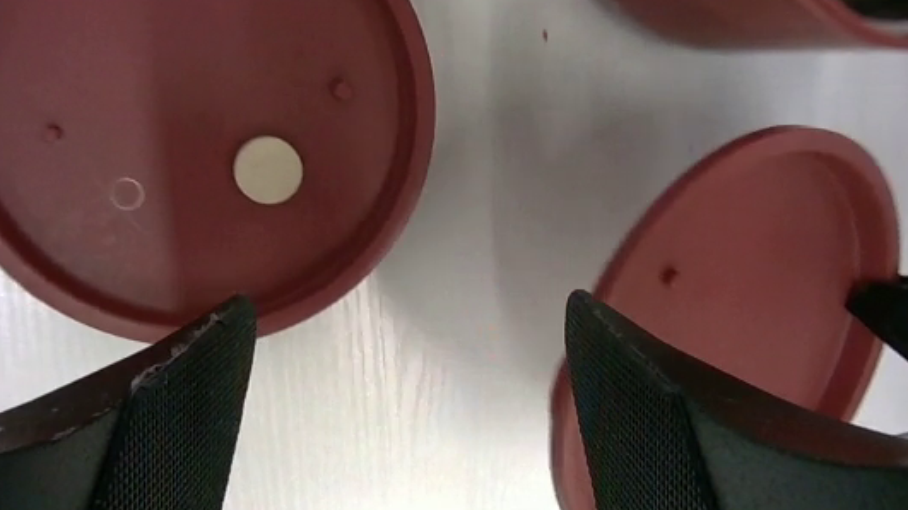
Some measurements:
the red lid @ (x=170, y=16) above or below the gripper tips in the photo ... Above.
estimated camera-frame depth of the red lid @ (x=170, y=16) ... 201 mm.
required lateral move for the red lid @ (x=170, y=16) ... Left.
